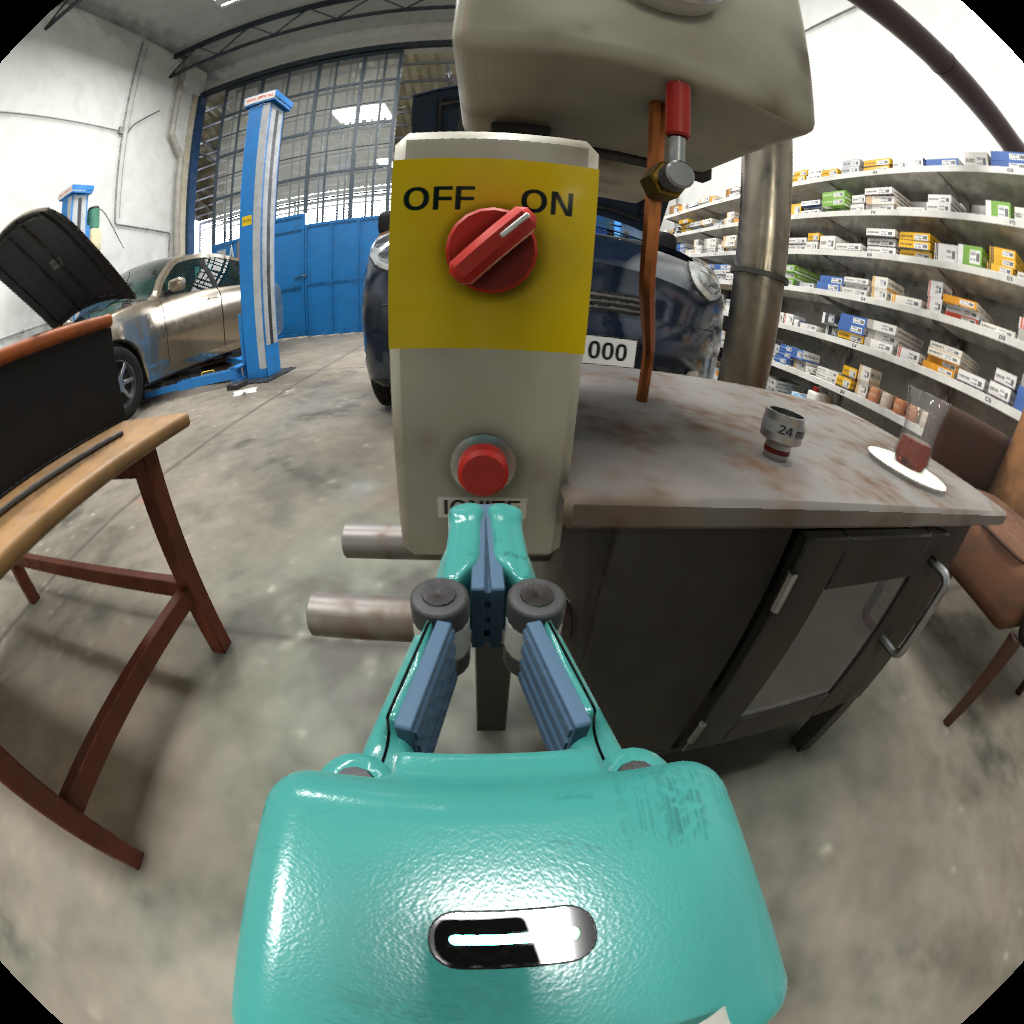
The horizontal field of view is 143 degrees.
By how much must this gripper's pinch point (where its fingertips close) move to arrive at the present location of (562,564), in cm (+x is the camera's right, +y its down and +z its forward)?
(6.1, 4.0, 28.3)

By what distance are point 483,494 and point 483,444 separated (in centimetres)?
2.3

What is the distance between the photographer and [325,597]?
357 mm

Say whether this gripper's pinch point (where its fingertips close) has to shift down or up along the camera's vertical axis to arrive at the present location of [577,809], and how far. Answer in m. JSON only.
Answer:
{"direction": "down", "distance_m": 0.025}

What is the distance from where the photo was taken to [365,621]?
348mm

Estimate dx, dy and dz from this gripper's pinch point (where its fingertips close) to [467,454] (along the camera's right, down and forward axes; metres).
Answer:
(-0.011, -0.040, 0.049)

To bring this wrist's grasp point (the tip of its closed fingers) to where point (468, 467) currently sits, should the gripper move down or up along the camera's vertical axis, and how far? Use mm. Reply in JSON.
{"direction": "up", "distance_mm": 35}

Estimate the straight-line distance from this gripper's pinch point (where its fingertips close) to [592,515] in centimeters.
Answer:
8.3

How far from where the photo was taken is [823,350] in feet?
8.247

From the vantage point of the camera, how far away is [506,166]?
0.424 ft

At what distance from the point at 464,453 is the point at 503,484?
0.023 m

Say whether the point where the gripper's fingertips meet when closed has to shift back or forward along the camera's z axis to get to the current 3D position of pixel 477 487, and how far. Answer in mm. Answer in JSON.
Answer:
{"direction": "forward", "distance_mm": 55}

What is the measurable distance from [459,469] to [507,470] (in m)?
0.022

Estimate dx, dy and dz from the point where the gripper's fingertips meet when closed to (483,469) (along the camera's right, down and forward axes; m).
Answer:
(-0.004, -0.034, 0.051)

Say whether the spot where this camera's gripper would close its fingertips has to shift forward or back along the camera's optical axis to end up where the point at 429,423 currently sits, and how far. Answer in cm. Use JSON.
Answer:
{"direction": "forward", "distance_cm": 5.2}

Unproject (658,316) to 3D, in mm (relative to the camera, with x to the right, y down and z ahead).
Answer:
(555, -741, 1368)

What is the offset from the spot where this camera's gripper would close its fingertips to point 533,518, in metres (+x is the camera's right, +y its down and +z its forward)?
(0.020, -0.011, 0.083)

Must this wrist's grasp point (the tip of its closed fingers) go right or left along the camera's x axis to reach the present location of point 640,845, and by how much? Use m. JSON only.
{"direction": "right", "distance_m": 0.025}

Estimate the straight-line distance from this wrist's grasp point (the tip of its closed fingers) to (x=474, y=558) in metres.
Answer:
0.023

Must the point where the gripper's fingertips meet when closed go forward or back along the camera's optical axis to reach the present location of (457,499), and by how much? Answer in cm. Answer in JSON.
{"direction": "forward", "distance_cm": 7.3}
